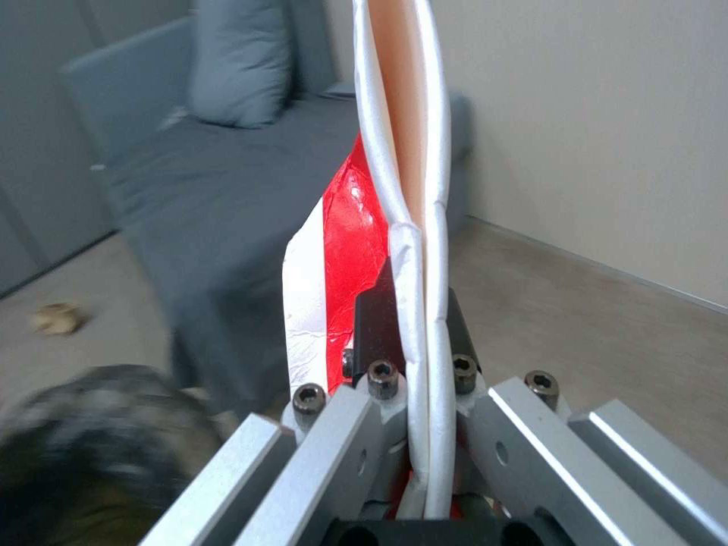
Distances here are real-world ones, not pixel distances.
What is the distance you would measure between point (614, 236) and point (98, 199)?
75.47 inches

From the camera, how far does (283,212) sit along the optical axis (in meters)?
0.698

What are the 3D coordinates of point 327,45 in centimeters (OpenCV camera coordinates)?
(-11.8, -53.5, 115.7)

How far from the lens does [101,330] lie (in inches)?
46.53

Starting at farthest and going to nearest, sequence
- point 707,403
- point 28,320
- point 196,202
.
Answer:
point 28,320
point 196,202
point 707,403

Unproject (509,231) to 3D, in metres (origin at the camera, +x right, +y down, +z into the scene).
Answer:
(0.388, -0.083, 0.993)

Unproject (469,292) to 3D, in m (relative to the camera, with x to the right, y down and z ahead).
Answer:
(0.246, 0.035, 0.882)

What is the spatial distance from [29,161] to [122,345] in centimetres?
85.2

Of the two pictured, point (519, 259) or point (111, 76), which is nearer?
point (519, 259)

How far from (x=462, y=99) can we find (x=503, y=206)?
23.7cm

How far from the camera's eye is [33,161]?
145.1 cm

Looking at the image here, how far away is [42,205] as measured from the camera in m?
1.512

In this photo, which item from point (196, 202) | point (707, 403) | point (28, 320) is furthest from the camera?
point (28, 320)

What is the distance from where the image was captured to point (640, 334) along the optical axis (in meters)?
0.686

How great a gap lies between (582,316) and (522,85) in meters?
0.387

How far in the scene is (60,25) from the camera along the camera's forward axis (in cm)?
137.3

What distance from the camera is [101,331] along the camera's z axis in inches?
46.25

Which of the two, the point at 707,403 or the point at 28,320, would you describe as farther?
the point at 28,320

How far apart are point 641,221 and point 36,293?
6.711ft

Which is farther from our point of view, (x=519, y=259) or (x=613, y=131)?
(x=519, y=259)

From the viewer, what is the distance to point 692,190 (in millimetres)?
621

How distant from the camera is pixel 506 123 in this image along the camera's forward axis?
2.866 ft

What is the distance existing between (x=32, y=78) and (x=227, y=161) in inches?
40.21
